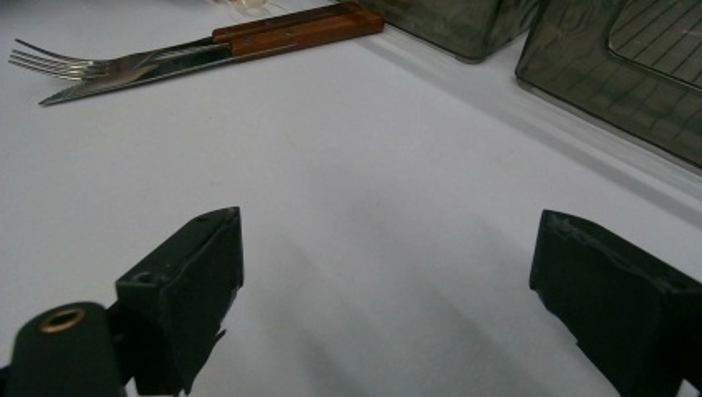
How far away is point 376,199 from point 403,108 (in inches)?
2.43

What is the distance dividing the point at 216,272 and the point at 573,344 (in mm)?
109

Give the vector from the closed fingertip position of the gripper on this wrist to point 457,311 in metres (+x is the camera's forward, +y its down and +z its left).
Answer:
(0.006, 0.031, -0.027)

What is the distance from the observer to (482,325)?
11.6cm

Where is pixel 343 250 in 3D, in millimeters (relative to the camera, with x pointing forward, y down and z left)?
(135, 19, 3)

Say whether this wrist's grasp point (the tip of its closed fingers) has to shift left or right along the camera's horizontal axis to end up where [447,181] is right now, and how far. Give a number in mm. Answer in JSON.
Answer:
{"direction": "right", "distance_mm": 33}

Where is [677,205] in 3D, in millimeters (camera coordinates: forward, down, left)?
(144, 3, -132)

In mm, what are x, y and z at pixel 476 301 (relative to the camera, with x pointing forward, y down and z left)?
(121, 35, -42)

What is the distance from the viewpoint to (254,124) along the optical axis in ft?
0.597

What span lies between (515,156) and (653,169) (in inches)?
2.30

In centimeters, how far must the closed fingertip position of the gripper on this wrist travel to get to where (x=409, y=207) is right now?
3.7

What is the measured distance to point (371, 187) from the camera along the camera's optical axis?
15.4 centimetres

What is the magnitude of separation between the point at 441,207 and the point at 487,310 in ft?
0.144

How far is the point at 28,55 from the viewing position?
232 mm

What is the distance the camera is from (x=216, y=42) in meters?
0.221

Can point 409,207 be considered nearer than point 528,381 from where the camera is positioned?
No

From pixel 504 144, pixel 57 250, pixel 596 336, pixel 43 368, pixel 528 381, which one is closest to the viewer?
pixel 43 368

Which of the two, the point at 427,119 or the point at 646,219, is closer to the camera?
the point at 646,219

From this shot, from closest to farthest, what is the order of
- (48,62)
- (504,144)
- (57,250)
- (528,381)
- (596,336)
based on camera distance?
1. (596,336)
2. (528,381)
3. (57,250)
4. (504,144)
5. (48,62)

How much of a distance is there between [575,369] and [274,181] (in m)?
0.127

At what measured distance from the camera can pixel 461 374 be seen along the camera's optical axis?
0.107 metres

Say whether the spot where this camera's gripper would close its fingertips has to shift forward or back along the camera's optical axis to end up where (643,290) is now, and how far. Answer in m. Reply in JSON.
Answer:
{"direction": "back", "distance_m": 0.052}

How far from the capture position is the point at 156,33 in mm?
247

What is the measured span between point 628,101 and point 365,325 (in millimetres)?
152

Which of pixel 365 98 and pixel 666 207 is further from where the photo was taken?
pixel 365 98

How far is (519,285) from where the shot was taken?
12.4 centimetres

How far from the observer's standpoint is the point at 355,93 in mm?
195
